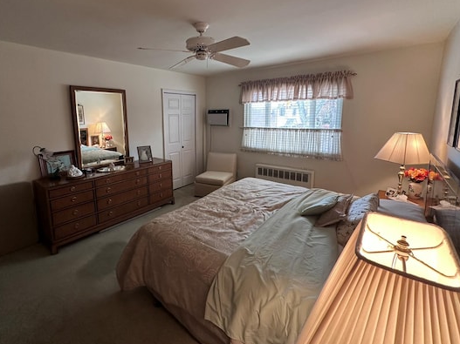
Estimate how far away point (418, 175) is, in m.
2.381
